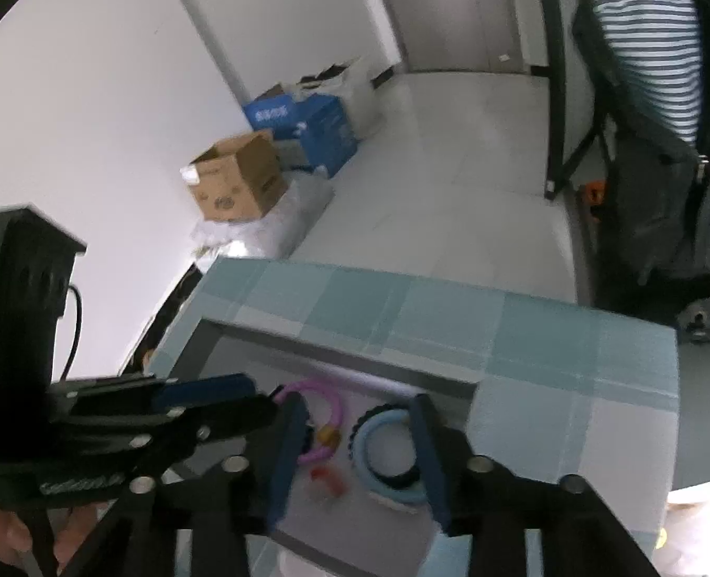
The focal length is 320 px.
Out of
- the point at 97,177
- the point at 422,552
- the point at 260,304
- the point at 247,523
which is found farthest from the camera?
the point at 97,177

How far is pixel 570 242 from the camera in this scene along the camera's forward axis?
703mm

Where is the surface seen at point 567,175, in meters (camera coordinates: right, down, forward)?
(0.651, -0.365, 0.800)

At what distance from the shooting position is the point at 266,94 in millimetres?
1115

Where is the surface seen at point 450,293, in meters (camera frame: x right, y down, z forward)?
(0.070, 0.003, 0.228)

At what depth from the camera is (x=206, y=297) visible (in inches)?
12.21

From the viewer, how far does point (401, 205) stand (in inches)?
38.56

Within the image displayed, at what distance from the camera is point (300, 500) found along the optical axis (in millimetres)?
161

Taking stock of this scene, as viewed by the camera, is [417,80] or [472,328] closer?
[472,328]

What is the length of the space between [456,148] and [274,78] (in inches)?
32.28

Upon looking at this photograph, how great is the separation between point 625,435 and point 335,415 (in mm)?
179

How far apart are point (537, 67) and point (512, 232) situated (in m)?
1.607

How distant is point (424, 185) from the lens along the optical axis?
39.87 inches

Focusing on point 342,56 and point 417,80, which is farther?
point 417,80

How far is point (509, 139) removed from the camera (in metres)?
1.067

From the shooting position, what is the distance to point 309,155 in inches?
44.15

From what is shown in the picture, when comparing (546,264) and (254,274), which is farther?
(546,264)

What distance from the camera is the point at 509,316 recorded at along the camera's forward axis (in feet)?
0.657

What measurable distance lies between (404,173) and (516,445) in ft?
3.494

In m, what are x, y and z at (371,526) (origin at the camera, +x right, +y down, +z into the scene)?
(0.008, 0.128, 0.140)

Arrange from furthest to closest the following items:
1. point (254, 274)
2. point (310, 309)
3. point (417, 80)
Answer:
1. point (417, 80)
2. point (254, 274)
3. point (310, 309)

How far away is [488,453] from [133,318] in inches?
42.09
